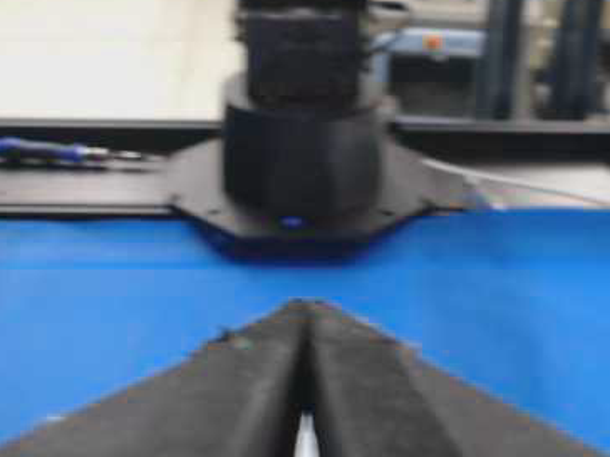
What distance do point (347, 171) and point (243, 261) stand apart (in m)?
0.085

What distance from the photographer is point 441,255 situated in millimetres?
667

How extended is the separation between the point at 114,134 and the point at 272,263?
0.217 meters

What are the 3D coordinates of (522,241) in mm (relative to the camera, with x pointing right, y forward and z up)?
(139, 683, -9)

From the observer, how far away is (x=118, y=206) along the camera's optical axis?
28.08 inches

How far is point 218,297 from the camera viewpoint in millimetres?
623

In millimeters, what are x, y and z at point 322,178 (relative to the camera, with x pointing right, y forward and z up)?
(11, 657, 31)

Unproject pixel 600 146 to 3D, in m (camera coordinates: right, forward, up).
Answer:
(0.229, 0.831, 0.063)

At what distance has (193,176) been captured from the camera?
28.45 inches

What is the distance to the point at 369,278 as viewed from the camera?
2.103 ft

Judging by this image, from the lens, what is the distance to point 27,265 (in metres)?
0.653

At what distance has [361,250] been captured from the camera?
26.35 inches

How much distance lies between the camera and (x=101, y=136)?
810 mm

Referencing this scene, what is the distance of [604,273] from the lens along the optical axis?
2.158 ft
